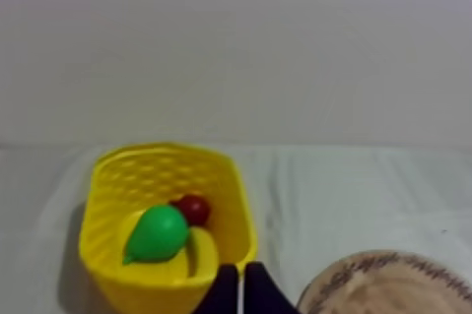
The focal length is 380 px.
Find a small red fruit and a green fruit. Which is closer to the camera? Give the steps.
Small red fruit: pixel (192, 205), depth ≈ 54.5 cm
Green fruit: pixel (160, 234), depth ≈ 49.2 cm
Comparison: 49.2 < 54.5
Closer: green fruit
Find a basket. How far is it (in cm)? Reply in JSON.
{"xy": [146, 173], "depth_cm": 53.5}
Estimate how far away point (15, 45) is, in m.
0.587
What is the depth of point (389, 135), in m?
0.770
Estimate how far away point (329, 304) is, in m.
0.471
